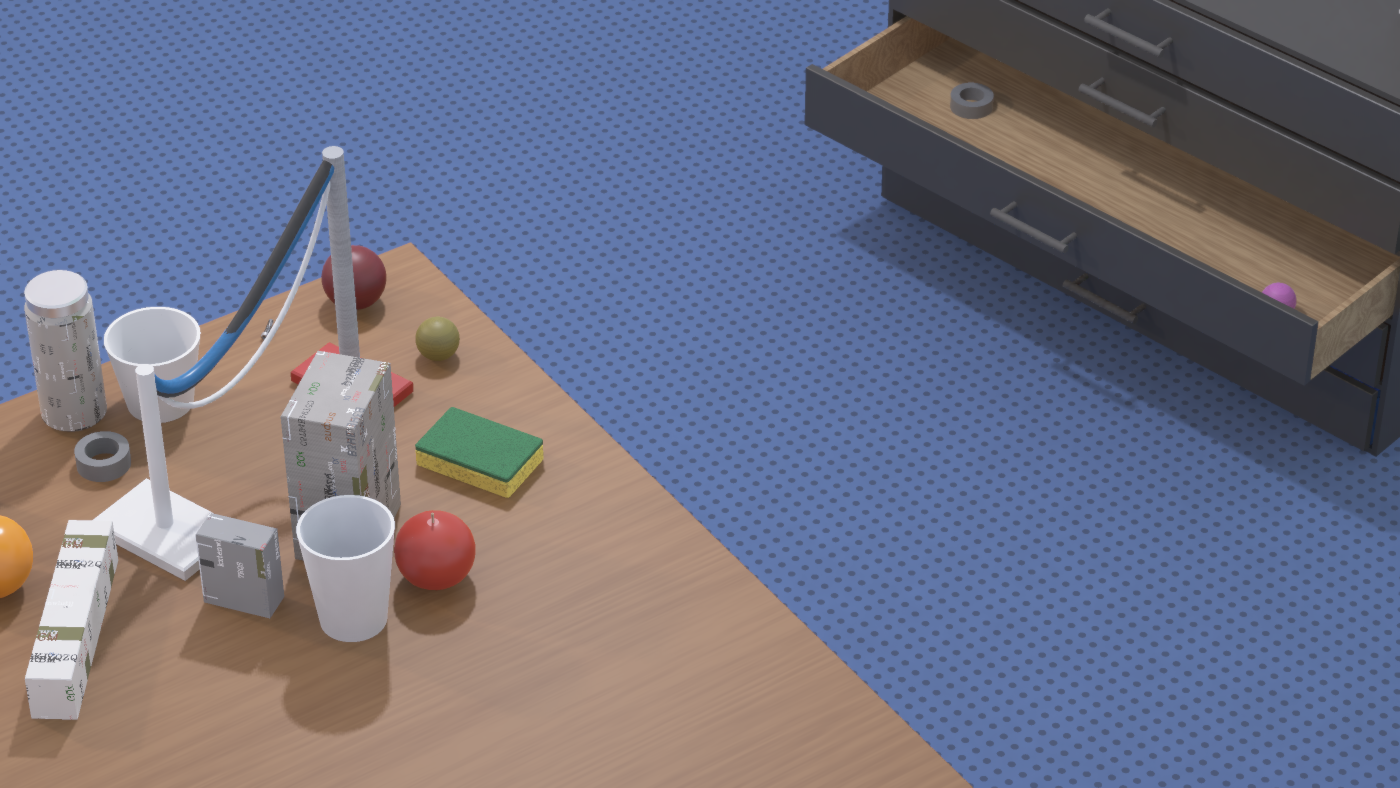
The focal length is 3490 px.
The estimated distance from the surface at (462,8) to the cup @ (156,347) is 1.81m.
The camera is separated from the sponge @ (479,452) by 3.23m.
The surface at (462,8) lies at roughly 5.06m from the camera.
